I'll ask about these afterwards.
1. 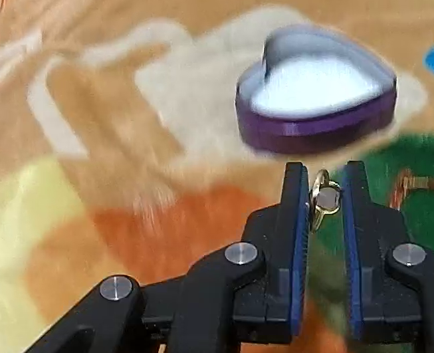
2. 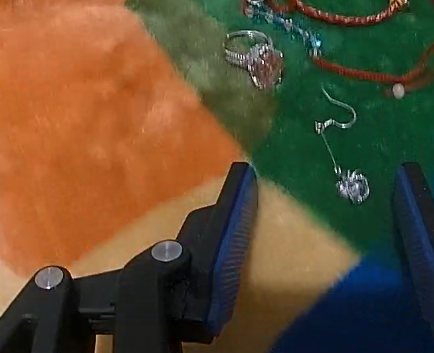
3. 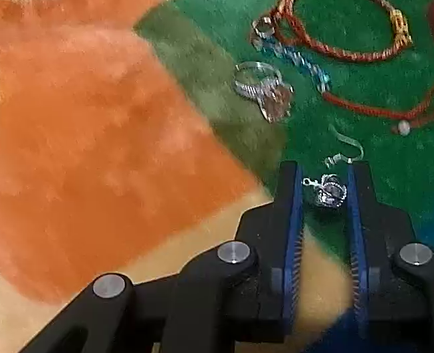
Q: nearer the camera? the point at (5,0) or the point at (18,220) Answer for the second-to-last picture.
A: the point at (18,220)
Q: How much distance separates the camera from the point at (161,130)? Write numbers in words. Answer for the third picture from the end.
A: twenty-seven centimetres
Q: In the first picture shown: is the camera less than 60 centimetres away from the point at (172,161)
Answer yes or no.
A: yes
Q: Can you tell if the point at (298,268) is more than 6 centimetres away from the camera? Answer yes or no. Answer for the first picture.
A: yes
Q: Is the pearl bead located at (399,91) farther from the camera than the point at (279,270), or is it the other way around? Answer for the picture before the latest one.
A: the pearl bead located at (399,91)
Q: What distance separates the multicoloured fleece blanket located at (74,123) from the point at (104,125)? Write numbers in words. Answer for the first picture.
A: two centimetres
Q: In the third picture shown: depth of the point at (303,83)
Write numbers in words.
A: sixteen centimetres
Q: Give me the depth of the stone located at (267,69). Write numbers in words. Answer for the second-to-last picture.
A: fifteen centimetres
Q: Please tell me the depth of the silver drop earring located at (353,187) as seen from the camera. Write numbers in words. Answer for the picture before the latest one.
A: twelve centimetres
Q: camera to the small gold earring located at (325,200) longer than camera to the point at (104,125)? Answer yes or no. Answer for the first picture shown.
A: no
